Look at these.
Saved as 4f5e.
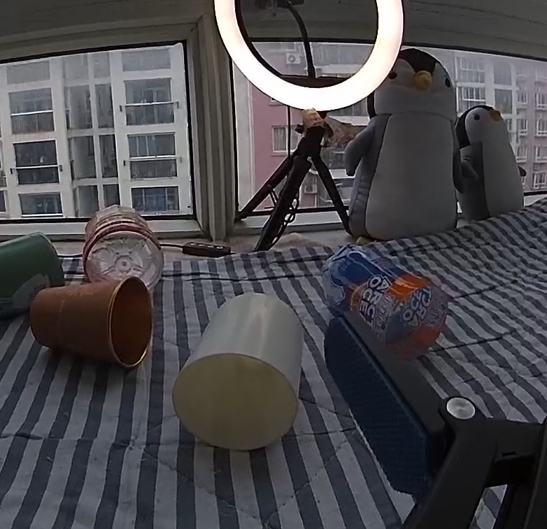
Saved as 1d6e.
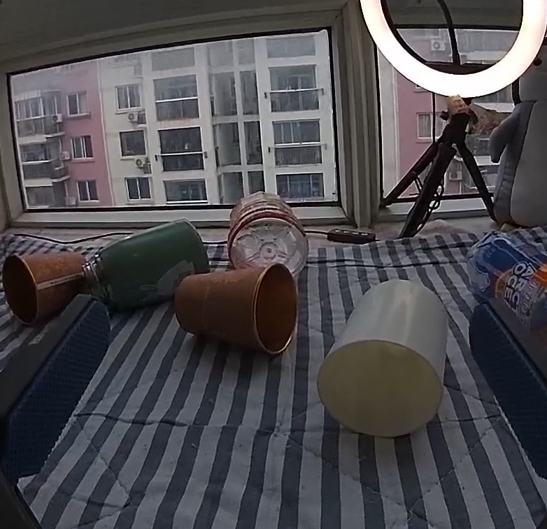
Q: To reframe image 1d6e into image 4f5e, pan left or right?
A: right
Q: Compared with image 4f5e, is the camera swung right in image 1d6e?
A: no
